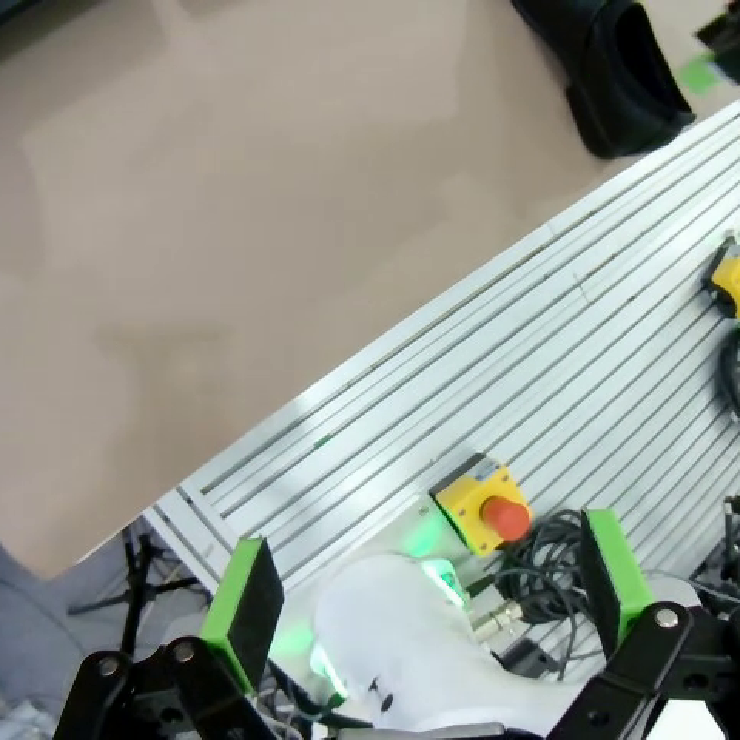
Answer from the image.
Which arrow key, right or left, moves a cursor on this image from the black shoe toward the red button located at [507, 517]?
Left

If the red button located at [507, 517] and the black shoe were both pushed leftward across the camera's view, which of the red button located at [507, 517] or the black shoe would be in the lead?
The red button

